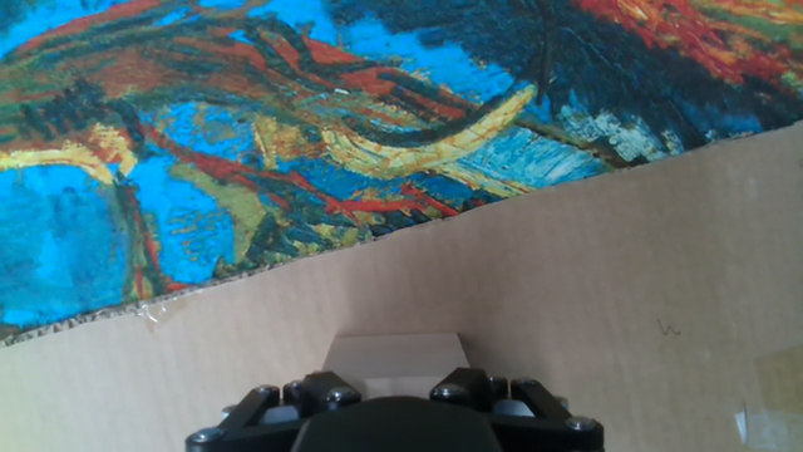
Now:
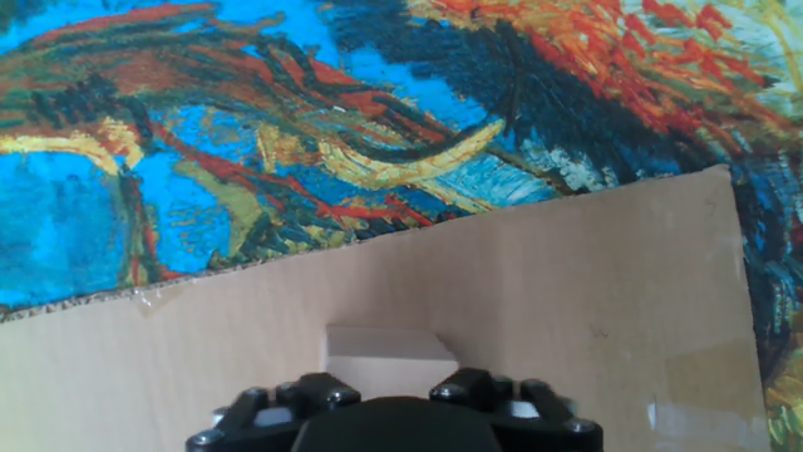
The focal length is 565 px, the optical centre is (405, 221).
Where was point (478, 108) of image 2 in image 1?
[503, 74]
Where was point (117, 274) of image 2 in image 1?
[121, 288]
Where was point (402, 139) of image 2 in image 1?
[415, 120]
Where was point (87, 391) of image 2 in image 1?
[100, 412]
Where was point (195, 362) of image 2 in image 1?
[206, 378]
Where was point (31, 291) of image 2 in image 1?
[39, 310]
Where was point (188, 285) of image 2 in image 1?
[194, 296]
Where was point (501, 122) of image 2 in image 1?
[531, 88]
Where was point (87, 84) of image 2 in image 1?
[74, 91]
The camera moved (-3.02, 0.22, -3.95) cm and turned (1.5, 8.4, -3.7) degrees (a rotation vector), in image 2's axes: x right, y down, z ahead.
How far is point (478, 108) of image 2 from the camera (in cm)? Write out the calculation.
Match in image 1: (503, 74)
Lens distortion: small
Corrected for the turn = (503, 74) rotated by (-1.5, -8.4, 3.7) degrees = (427, 96)
Shift in x = 427 - 478 = -51 px
Pixels from centre = 427 - 405 = 22 px
Depth = (focal length · move right - pixels from centre · move ahead) / shift = (565 · (-3.02) - 22 · (-3.95)) / (-51) = (-1706.3 - (-86.9)) / (-51) = -1619.4 / (-51) = 31.8 cm
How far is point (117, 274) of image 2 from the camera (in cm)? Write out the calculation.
Match in image 1: (121, 288)
Lens distortion: small
Corrected for the turn = (121, 288) rotated by (-1.5, -8.4, 3.7) degrees = (2, 287)
Shift in x = 2 - 117 = -115 px
Pixels from centre = 2 - 405 = -403 px
Depth = (focal length · move right - pixels from centre · move ahead) / shift = (565 · (-3.02) - (-403) · (-3.95)) / (-115) = (-1706.3 - 1591.85) / (-115) = -3298.15 / (-115) = 28.7 cm
